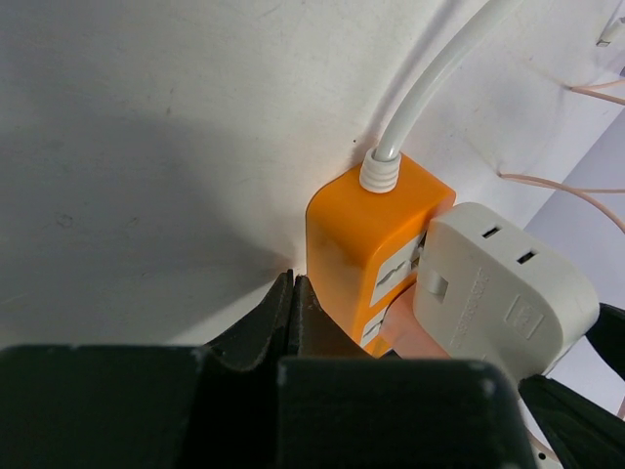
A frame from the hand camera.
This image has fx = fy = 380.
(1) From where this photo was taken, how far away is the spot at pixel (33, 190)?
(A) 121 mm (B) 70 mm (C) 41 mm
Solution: B
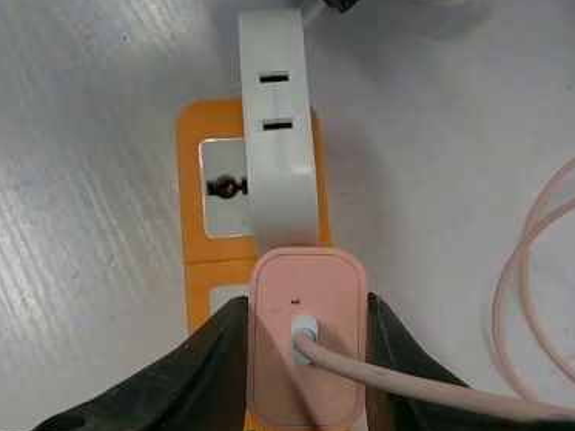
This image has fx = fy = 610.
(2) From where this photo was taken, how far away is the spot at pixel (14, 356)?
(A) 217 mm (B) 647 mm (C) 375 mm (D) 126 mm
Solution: A
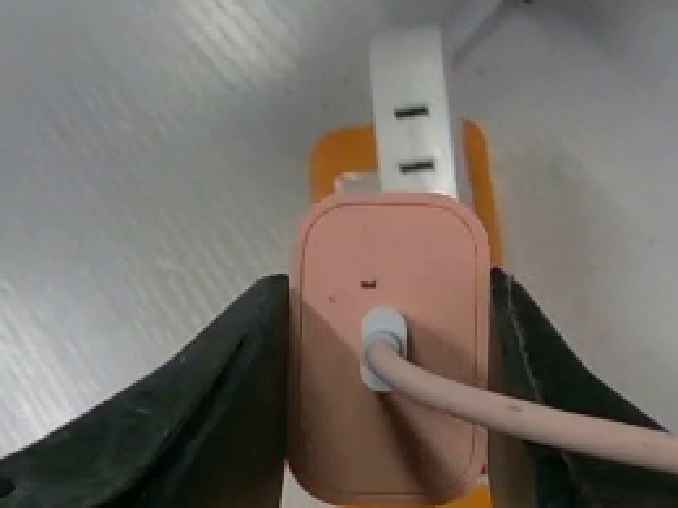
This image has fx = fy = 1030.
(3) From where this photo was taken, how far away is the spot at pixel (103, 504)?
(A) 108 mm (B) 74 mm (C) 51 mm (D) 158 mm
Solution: B
